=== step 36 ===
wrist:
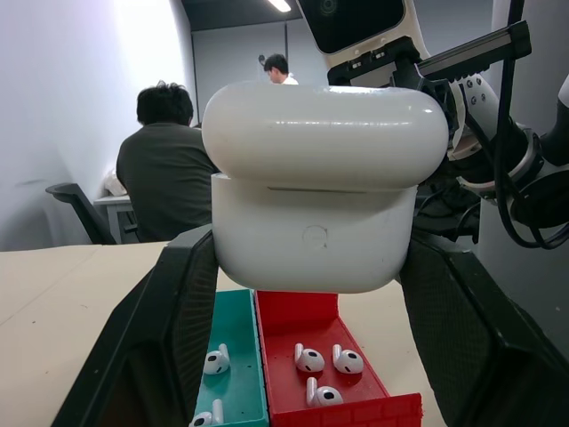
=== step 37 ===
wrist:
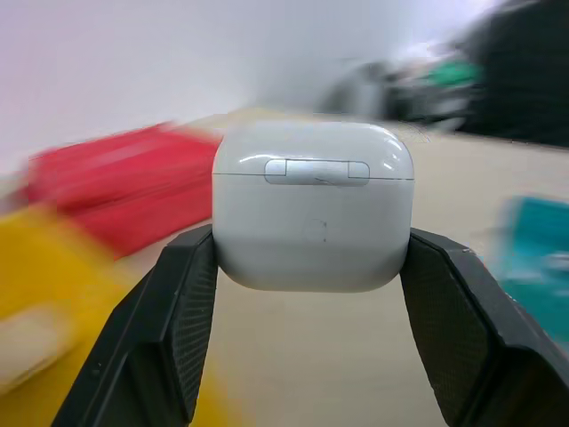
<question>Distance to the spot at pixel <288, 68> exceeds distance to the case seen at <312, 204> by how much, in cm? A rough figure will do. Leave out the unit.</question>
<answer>78</answer>
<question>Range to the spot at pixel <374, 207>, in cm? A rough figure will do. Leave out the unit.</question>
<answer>8</answer>
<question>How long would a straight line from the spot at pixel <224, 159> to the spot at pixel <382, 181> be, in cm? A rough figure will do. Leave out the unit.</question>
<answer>4</answer>
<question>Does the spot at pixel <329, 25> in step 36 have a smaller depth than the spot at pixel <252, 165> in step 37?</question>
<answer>No.</answer>
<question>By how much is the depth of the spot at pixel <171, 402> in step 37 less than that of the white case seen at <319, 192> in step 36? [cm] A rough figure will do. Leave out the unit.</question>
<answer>2</answer>
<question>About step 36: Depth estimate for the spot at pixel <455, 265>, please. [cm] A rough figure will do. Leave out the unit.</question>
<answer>7</answer>
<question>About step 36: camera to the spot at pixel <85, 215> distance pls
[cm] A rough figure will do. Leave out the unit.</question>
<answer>96</answer>
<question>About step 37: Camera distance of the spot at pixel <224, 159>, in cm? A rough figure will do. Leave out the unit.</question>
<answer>9</answer>
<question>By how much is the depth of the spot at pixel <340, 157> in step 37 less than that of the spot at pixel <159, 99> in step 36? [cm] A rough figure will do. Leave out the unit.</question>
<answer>111</answer>
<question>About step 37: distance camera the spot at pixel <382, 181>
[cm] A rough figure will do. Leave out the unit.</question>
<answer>8</answer>
